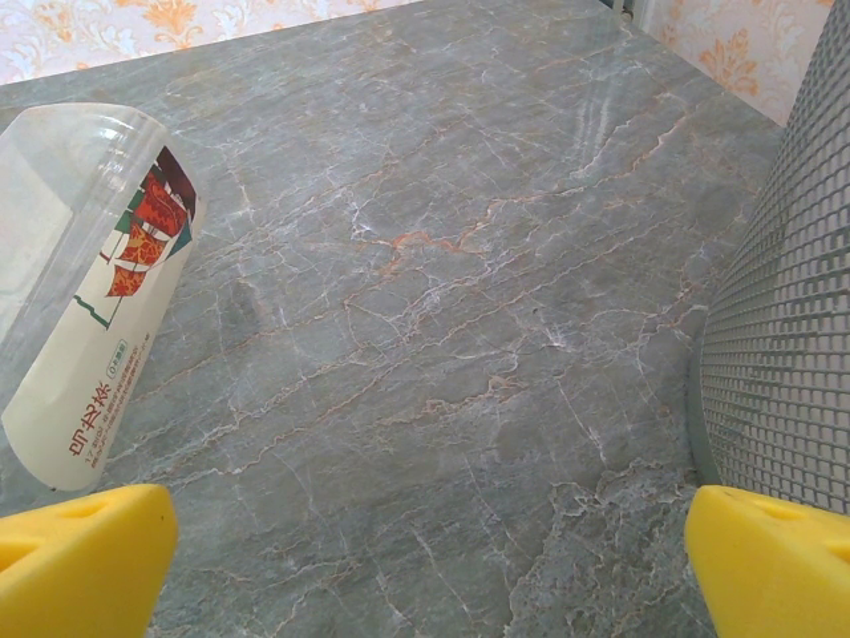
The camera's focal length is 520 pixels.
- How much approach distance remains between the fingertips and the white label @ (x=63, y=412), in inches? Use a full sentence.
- The forward offset of the white label @ (x=63, y=412) from the gripper's fingertips along the approach axis is 1.8 in.
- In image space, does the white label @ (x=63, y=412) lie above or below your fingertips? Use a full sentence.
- In the image, the white label @ (x=63, y=412) is above the fingertips.
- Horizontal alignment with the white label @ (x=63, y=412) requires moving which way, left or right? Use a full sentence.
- To line up with the white label @ (x=63, y=412), the gripper must shift left.
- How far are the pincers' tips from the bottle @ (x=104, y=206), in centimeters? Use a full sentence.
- The distance separating the bottle @ (x=104, y=206) from the fingertips is 14.4 cm.
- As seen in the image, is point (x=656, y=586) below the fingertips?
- Yes.
